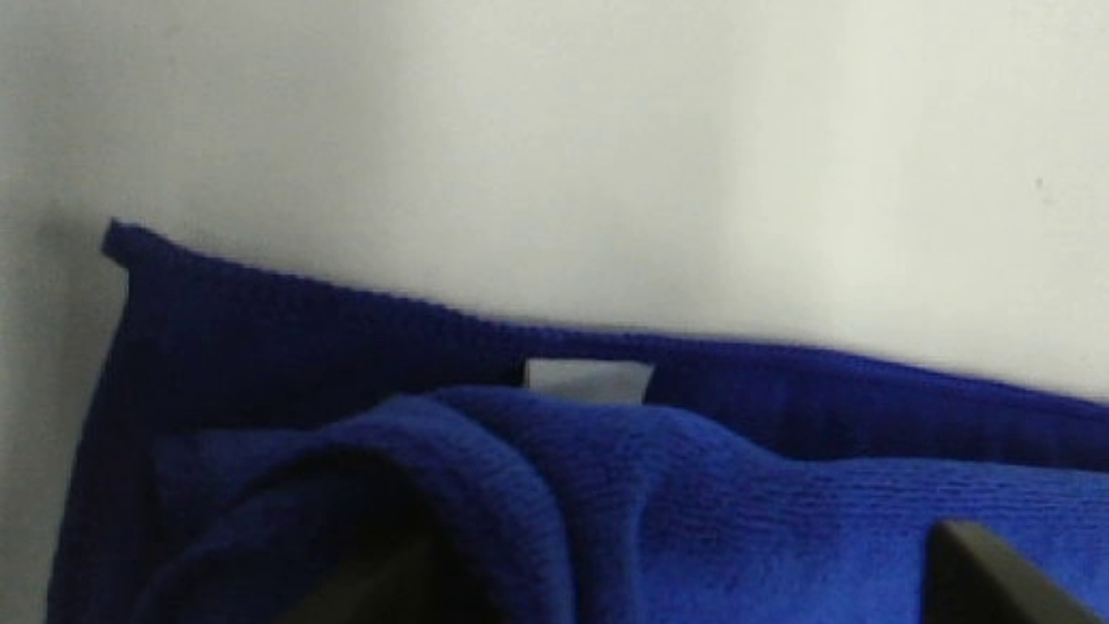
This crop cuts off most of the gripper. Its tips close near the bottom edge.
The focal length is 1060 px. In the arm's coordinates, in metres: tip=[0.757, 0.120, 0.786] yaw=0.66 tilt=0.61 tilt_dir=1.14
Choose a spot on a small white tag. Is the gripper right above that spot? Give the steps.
Small white tag: pixel (586, 376)
Where the gripper would land: (610, 564)
Gap right in the image: about 0.018 m, ignoring height (the point only appears left of the landing spot because of the viewpoint)
Gap up in the image: about 0.017 m
Image right, in the arm's axes = (cos(yaw), sin(yaw)) = (cos(0.66), sin(0.66)) = (0.790, 0.613)
Image up, in the arm's axes = (-sin(yaw), cos(yaw)) = (-0.613, 0.790)
Move = gap right * image right + gap up * image up = 0.018 * (0.790, 0.613) + 0.017 * (-0.613, 0.790) = (0.004, 0.024) m
New position = tip + move = (0.757, 0.120) + (0.004, 0.024) = (0.761, 0.144) m
Length of the move = sqrt(0.004^2 + 0.024^2) = 0.024 m
Lined up (within 0.02 m)? 0.024 >= 0.02, so no
